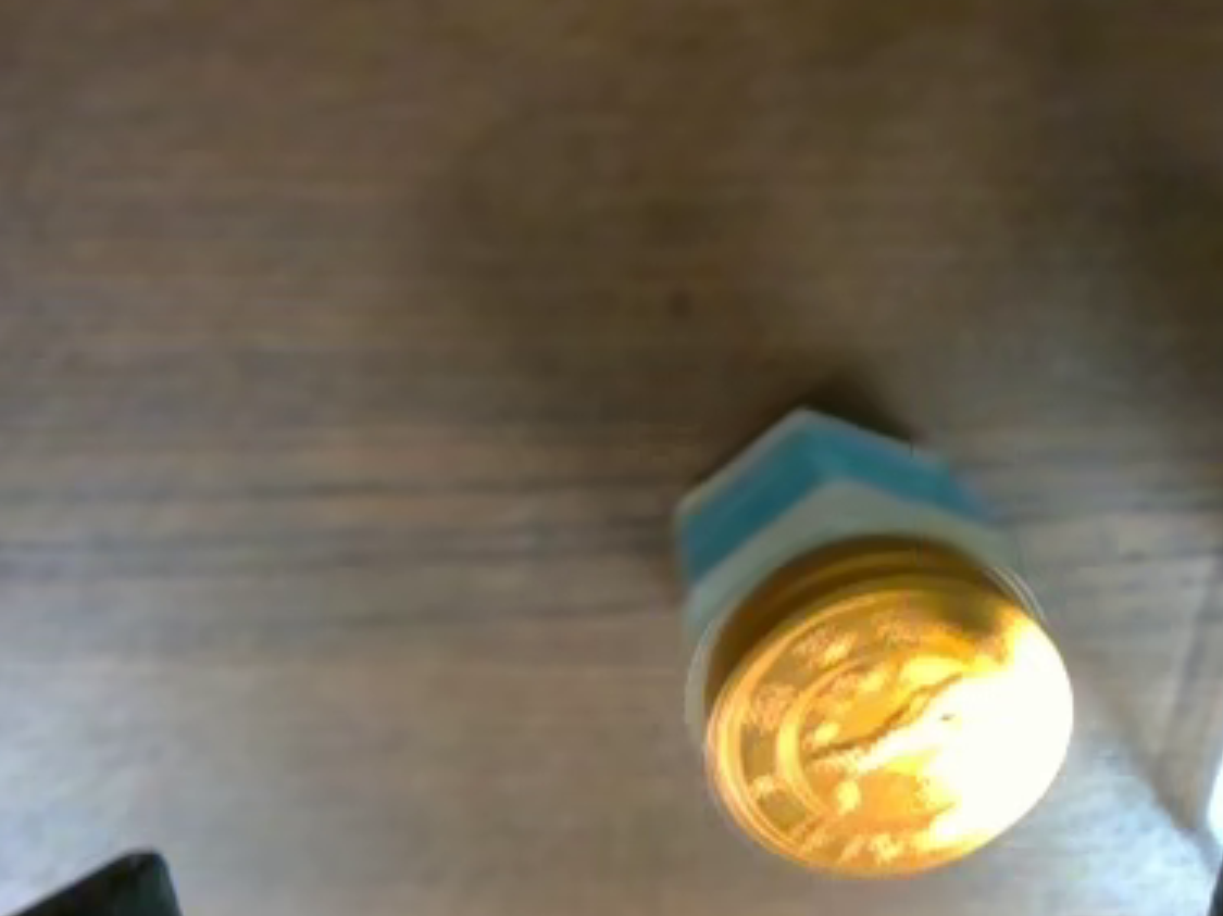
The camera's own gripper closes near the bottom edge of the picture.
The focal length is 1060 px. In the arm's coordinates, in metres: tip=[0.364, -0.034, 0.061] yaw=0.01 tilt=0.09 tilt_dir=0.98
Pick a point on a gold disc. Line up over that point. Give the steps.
Gold disc: pixel (891, 686)
Where the gripper would land: (686, 773)
Offset right in the image ≈ 0.021 m
Offset up in the image ≈ 0.011 m
Image right, in the arm's axes = (cos(yaw), sin(yaw)) = (cos(0.01), sin(0.01)) = (1.000, 0.010)
Image up, in the arm's axes = (-sin(yaw), cos(yaw)) = (-0.010, 1.000)
Move = offset right × image right + offset up × image up = 0.021 × (1.000, 0.010) + 0.011 × (-0.010, 1.000) = (0.021, 0.011) m
Target = tip + move = (0.364, -0.034) + (0.021, 0.011) = (0.385, -0.023) m
Length of the move = √(0.021² + 0.011²) = 0.024 m
Lined up to begin with (within 0.02 m)? 0.024 ≥ 0.02, so no
